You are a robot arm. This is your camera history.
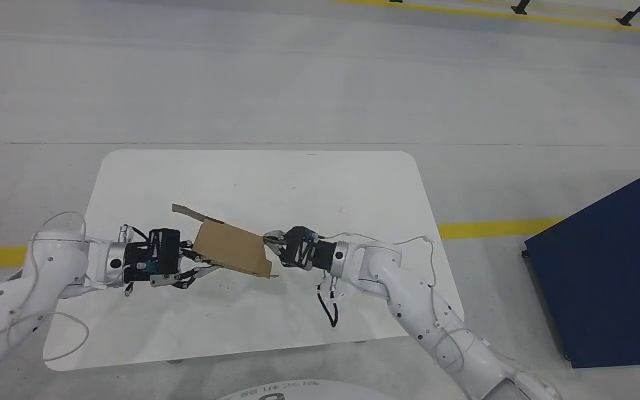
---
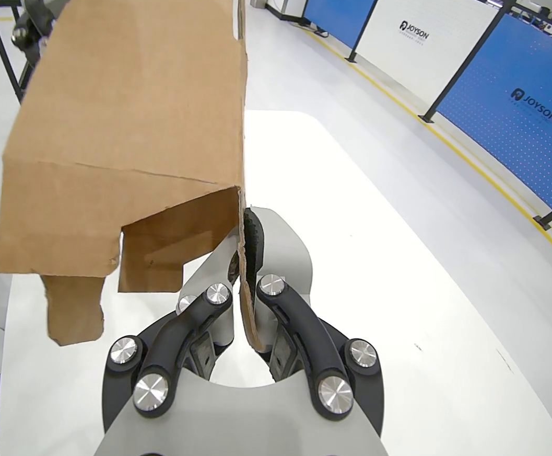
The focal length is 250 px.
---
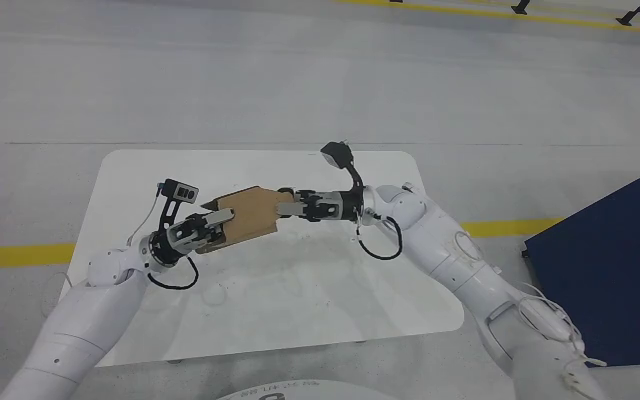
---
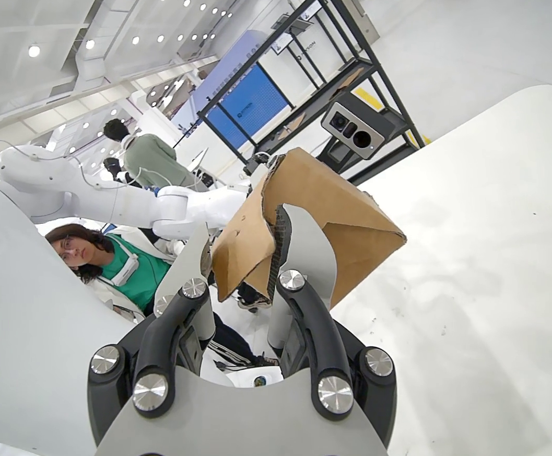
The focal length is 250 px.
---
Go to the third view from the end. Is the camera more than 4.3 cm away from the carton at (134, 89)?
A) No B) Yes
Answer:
B)
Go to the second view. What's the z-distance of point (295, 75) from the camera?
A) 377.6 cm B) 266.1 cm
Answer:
B)
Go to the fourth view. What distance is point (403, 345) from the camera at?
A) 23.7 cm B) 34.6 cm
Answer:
B)
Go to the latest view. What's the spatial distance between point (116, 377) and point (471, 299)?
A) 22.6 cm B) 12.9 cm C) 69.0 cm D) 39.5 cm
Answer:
D)
